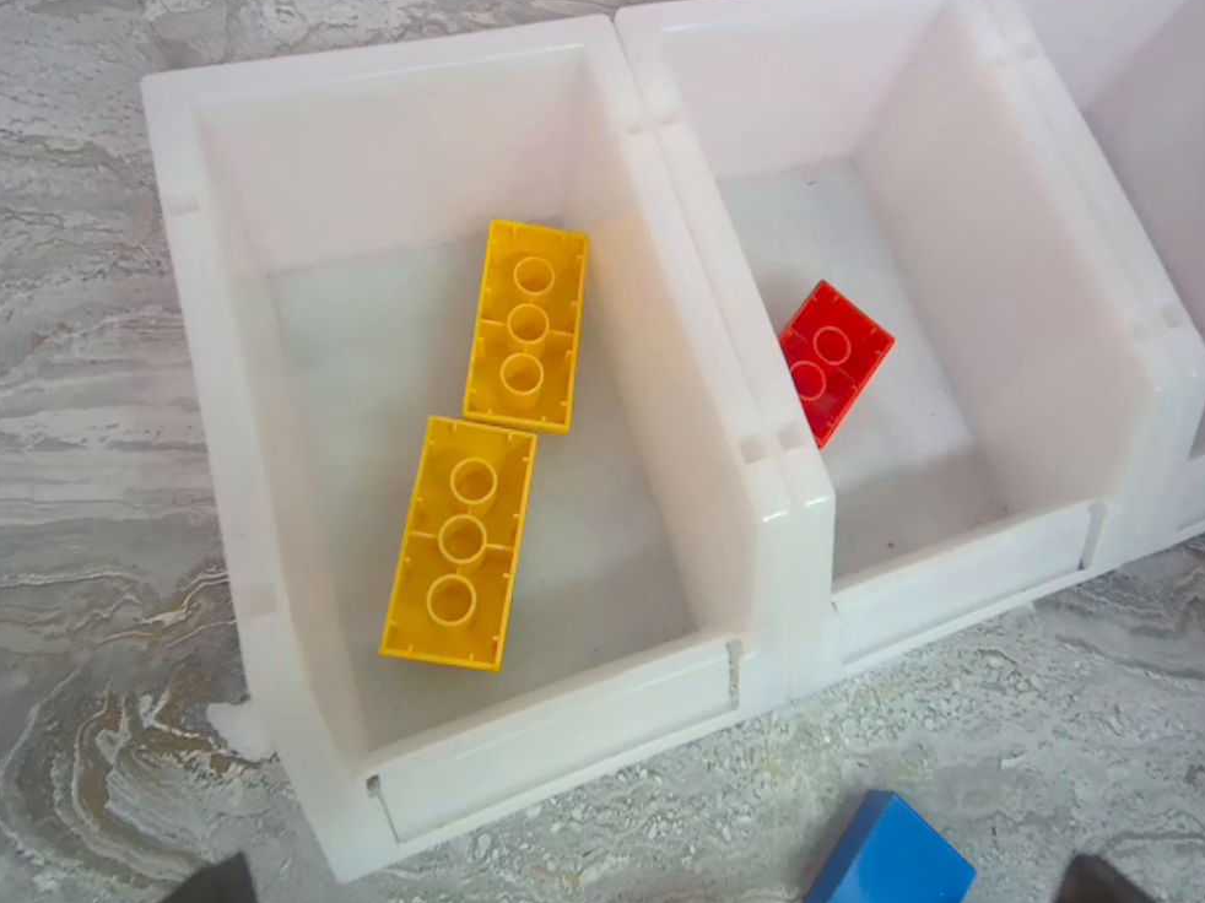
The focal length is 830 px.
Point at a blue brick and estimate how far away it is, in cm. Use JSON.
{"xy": [887, 892], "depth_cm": 23.2}
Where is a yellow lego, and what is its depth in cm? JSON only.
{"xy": [461, 540], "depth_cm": 23.5}
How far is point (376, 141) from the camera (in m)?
0.229
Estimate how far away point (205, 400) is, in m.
0.178
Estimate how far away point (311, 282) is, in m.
0.271
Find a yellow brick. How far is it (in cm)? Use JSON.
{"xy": [535, 264], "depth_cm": 26.4}
